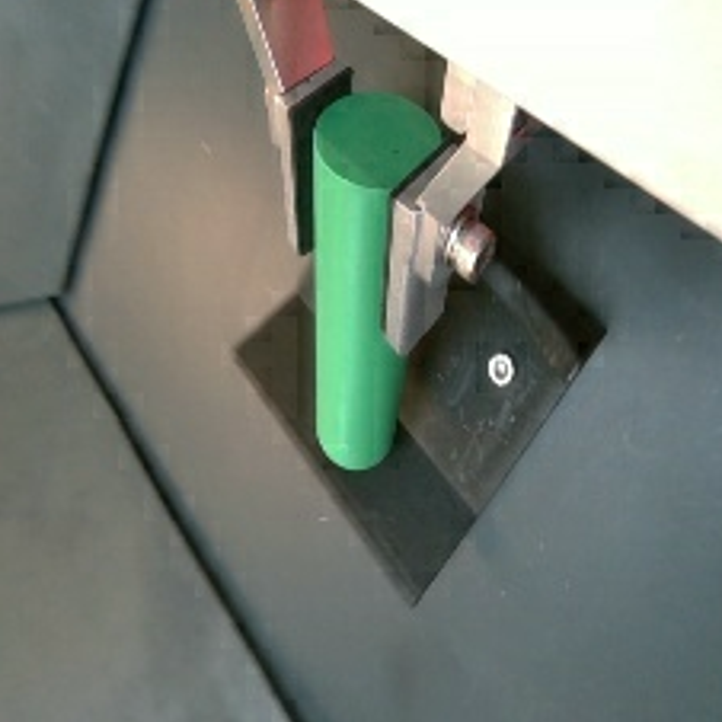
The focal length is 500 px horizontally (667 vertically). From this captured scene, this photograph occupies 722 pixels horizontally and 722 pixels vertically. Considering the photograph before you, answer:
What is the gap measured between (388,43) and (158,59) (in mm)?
156

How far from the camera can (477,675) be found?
9.04 inches

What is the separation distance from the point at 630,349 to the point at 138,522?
285mm

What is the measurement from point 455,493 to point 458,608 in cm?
4.5

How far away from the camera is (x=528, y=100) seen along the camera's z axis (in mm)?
71

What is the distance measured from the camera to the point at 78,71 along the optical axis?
0.989 feet

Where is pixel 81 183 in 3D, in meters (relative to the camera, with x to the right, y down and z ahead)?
(-0.191, -0.091, 0.331)

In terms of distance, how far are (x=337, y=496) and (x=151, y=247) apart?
0.614 feet

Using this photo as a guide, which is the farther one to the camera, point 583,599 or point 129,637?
point 129,637

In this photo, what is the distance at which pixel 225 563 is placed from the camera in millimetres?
306

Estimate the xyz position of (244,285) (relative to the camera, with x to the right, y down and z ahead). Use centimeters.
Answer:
(-6.6, -3.2, 27.8)

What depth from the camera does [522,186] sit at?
0.202m

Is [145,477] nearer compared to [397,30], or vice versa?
[397,30]

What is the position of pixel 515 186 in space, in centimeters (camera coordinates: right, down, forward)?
(6.2, -5.2, 20.3)

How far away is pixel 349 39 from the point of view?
0.233 m

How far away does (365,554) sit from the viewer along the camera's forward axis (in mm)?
254

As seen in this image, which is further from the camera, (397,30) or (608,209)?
(397,30)

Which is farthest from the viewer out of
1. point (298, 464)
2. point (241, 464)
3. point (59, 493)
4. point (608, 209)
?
point (59, 493)

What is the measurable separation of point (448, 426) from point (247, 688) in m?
0.171

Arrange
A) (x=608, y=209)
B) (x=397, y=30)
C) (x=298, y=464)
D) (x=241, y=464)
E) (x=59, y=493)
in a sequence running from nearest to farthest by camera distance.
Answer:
(x=608, y=209), (x=397, y=30), (x=298, y=464), (x=241, y=464), (x=59, y=493)

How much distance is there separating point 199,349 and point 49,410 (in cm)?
13.1

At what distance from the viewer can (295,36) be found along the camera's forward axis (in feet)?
0.408

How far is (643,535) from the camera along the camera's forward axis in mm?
191
